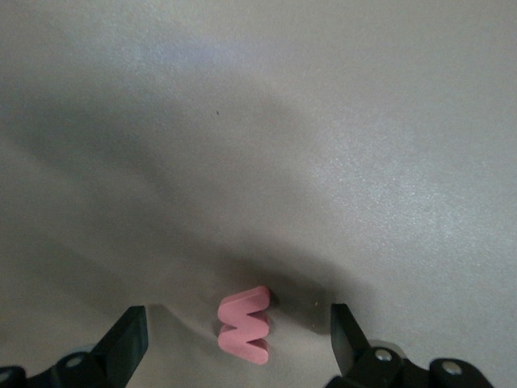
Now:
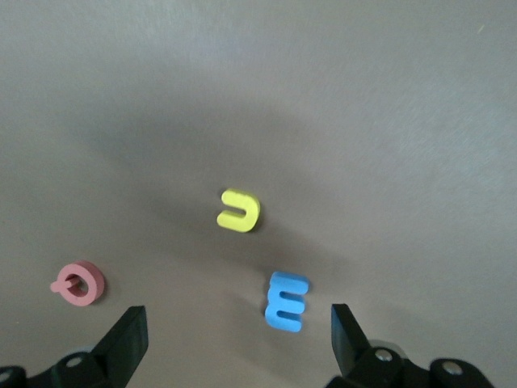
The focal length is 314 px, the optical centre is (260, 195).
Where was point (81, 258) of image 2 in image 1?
out of view
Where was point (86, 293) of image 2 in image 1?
out of view
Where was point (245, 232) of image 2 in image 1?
out of view
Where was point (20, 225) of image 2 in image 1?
out of view
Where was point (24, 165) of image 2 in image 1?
out of view
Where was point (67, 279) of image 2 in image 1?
out of view
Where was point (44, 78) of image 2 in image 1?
out of view
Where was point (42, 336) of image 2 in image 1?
out of view
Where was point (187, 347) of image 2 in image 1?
out of view
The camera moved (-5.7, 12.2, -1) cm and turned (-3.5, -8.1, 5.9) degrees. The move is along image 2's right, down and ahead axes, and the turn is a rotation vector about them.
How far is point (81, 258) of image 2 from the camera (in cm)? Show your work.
Match in image 1: out of view, so can't triangulate
Depth by eye ~ 22.1 cm
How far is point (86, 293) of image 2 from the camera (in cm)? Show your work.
Match in image 1: out of view, so can't triangulate
Depth by eye ~ 22.3 cm
